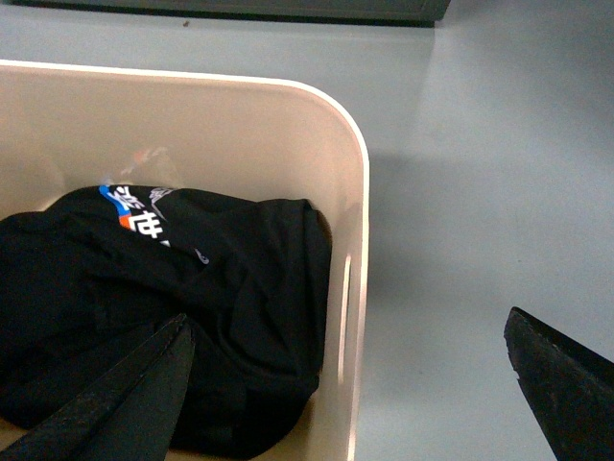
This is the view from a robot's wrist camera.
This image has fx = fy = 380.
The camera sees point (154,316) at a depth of three hundred forty-three millimetres.
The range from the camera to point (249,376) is three hundred thirty millimetres.
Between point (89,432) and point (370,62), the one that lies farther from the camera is point (370,62).
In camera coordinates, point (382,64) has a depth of four hundred ninety-five millimetres.
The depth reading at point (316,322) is three hundred twenty-eight millimetres.
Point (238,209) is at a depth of three hundred sixty-three millimetres.
